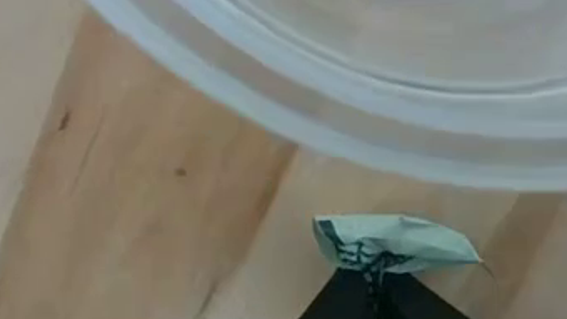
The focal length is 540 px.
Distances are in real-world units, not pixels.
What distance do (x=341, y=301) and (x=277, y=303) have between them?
0.121 feet

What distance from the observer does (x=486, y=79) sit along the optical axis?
0.109 meters

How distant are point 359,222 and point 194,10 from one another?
5.1 cm

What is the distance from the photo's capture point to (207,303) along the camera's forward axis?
12.0cm

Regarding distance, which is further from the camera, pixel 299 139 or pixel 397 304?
pixel 299 139

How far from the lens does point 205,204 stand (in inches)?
4.48

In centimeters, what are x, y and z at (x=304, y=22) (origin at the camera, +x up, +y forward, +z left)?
(2.6, 10.6, -0.4)

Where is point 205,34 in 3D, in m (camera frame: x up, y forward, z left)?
(0.024, 0.106, 0.014)

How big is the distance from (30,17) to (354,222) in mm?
73

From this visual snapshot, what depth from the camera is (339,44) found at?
10.7 cm

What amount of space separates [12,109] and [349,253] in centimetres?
7.2

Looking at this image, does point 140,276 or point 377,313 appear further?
point 140,276

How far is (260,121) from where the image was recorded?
10.9 cm

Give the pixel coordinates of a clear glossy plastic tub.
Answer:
(486, 91)

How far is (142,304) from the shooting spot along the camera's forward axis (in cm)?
12.0

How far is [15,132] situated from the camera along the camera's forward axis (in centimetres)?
11.2

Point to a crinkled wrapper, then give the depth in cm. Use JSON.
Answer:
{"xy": [394, 243], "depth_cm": 10.4}

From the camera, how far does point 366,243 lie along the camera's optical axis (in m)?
0.104

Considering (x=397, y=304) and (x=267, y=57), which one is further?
(x=267, y=57)
